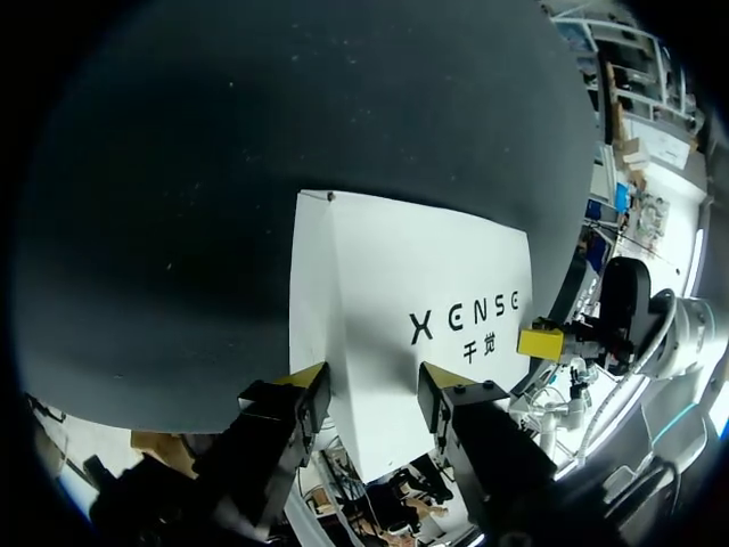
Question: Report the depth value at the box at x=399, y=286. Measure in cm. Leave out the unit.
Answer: 11.4

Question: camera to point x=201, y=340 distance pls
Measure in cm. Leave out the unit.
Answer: 12.4

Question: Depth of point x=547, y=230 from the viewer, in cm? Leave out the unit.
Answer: 31.2

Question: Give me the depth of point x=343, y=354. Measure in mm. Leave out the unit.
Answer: 101

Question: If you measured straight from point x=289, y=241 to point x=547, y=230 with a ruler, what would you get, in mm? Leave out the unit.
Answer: 381

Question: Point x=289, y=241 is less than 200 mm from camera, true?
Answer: yes

